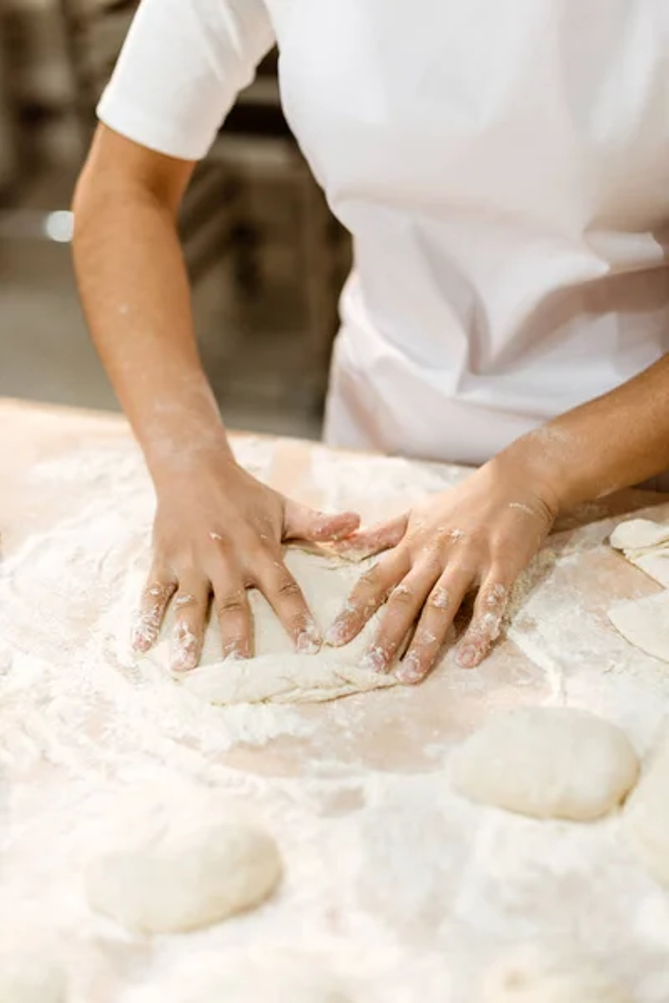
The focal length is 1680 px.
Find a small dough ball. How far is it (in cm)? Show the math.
Location: (183, 870)
Edges: (86, 886), (278, 853)
Apparent size = sqrt((278 - 86)^2 + (886 - 853)^2) = 195 px
True size: about 13.0 cm
Distance from the camera = focal length * true size / apparent size = 1680 * 13.0 / 195 = 112.0 cm
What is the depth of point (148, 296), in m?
1.531
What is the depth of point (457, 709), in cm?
124.1
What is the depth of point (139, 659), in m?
1.294
